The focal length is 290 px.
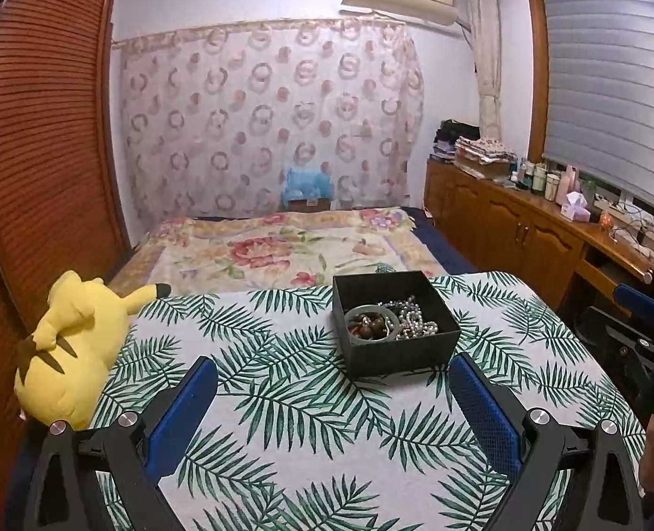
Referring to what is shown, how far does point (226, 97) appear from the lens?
5.594ft

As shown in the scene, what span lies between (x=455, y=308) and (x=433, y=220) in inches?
77.69

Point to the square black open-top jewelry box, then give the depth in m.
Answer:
[398,354], 0.290 m

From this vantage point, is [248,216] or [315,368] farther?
[248,216]

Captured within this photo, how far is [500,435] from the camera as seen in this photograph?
0.062 m

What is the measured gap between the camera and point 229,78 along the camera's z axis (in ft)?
5.396

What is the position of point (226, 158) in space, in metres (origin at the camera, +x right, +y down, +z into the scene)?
(-0.733, -0.783, 1.911)

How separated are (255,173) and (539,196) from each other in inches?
75.41

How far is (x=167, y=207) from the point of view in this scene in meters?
1.986

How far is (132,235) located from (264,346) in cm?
231.6

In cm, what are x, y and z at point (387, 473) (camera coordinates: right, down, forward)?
(5.3, 18.6, 20.6)

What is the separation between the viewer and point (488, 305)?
1.361 ft

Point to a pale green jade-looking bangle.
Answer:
[372, 325]

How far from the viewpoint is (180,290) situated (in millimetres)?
909

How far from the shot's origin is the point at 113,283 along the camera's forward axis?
830mm

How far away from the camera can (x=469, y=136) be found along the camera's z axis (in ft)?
5.984

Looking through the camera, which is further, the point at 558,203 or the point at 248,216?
the point at 248,216

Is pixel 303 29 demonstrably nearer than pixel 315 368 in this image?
No

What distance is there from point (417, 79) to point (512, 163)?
0.962 meters
